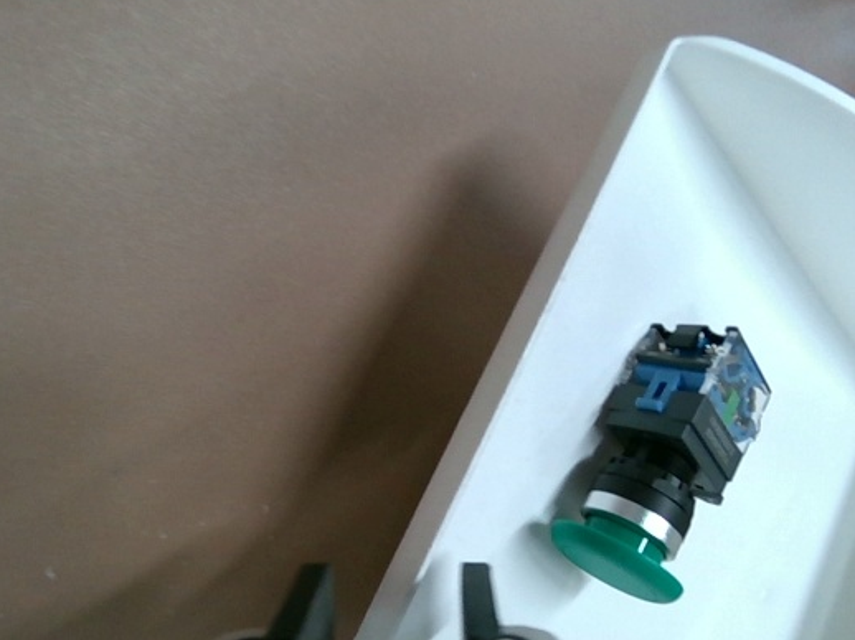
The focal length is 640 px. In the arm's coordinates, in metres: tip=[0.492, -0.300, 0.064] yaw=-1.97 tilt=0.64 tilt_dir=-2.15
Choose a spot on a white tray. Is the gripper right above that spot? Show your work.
White tray: pixel (746, 198)
Spot straight below the gripper: (397, 600)
Error right in the picture ≈ 0.139 m
Error up in the picture ≈ 0.102 m
Picture right, in the arm's axes = (cos(yaw), sin(yaw)) = (cos(-1.97), sin(-1.97)) = (-0.389, -0.921)
Picture up, in the arm's axes = (-sin(yaw), cos(yaw)) = (0.921, -0.389)
Move = error right × picture right + error up × picture up = 0.139 × (-0.389, -0.921) + 0.102 × (0.921, -0.389) = (0.040, -0.168) m
Target = tip + move = (0.492, -0.300) + (0.040, -0.168) = (0.532, -0.468) m
Length of the move = √(0.040² + (-0.168)²) = 0.173 m
Lined up (within 0.02 m)? 0.173 ≥ 0.02, so no
